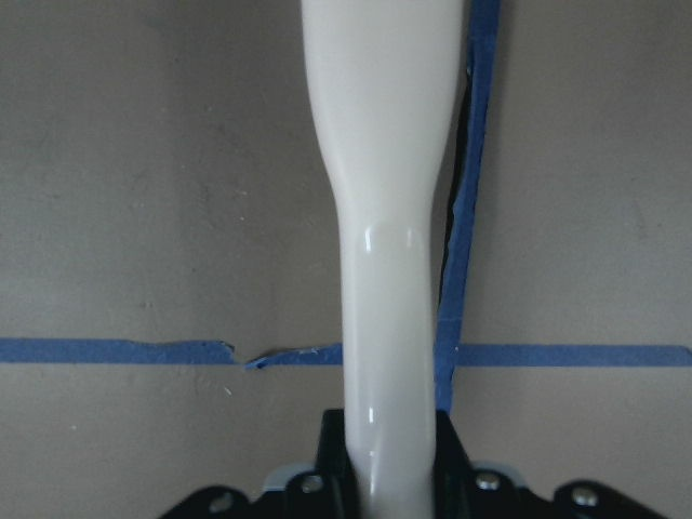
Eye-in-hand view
Query: Pixel (521,383) or pixel (31,262), which one's closer? Tell me briefly.
Result: Pixel (31,262), I think.
Query: which of pixel (65,88) and pixel (664,194) does the camera see from farther away
Answer in a sentence.
Result: It's pixel (664,194).
Query: how far apart pixel (65,88) and pixel (564,210)
Report lengths in inches. Tell me briefly.
Result: Somewhere around 7.0 inches.
Query: How far are pixel (31,262) and pixel (521,383) from each other, in inches? Tell me briefly.
Result: Looks like 7.6 inches.
Query: What is the depth value of pixel (190,120), in inches? Tell me briefly.
Result: Around 6.6 inches.
Query: How far is pixel (264,253) from where the picture was taken, in inches? Tell me briefly.
Result: Maybe 7.2 inches.
Query: In the actual world, pixel (190,120) is how far from pixel (664,194), in inches? Tell me briefly.
Result: Close to 6.9 inches.
Query: Where along the depth axis is pixel (564,210), counting from the camera, in inches? Tell me briefly.
Result: Roughly 7.4 inches from the viewpoint.
